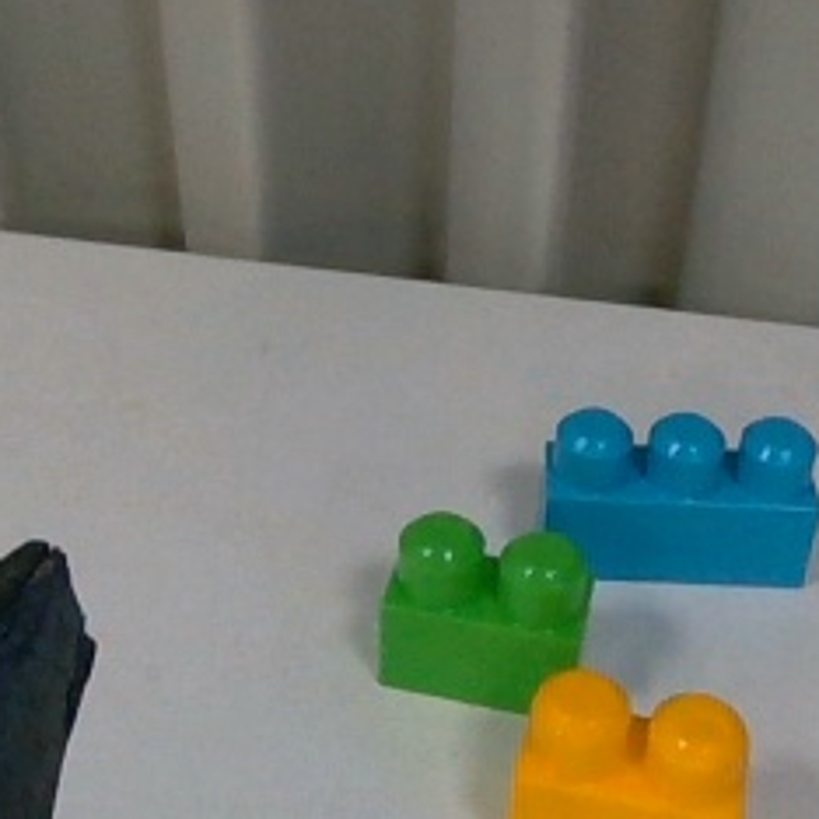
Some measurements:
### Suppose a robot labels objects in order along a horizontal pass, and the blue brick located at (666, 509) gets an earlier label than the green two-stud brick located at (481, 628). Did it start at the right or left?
right

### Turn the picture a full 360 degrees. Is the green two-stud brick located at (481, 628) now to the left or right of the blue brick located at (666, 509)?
left

